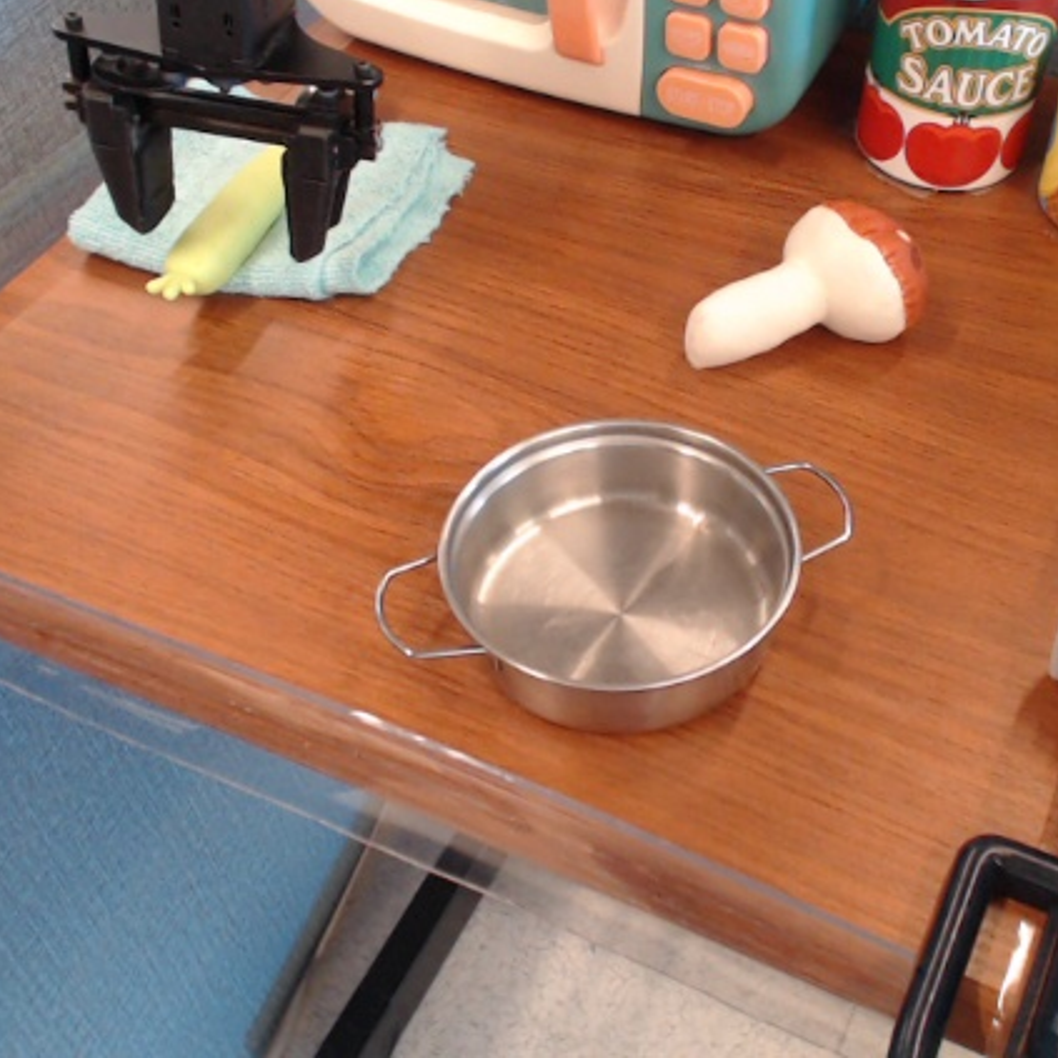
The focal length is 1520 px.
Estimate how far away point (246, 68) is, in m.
0.467
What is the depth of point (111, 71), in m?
0.480
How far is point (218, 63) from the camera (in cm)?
46.6
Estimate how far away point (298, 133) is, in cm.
47.6
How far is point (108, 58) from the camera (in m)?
0.486
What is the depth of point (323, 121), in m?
0.477
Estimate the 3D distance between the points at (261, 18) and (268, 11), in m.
0.007
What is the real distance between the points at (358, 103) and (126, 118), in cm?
7.3
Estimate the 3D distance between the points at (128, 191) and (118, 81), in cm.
3.6
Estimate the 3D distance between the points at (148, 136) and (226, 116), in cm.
3.3
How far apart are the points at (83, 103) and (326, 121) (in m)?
0.081
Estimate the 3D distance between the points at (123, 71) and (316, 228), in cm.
7.6
